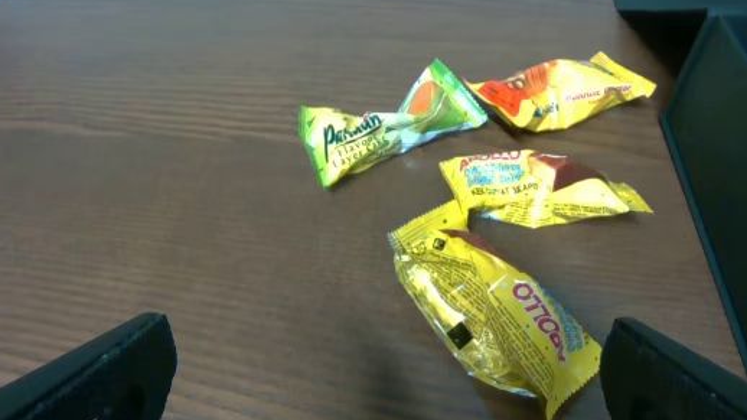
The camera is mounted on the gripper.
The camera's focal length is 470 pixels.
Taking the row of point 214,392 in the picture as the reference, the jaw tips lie above it.
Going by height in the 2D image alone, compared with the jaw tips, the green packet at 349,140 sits higher.
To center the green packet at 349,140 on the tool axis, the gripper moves 2.1 centimetres to the left and 3.6 centimetres down.
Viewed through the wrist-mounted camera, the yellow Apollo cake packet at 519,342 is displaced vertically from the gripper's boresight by 7.9 centimetres down.
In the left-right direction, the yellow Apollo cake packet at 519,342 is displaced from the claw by 5.8 centimetres to the right.
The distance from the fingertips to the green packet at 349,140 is 20.3 centimetres.
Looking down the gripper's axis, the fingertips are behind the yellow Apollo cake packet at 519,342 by 7.6 centimetres.
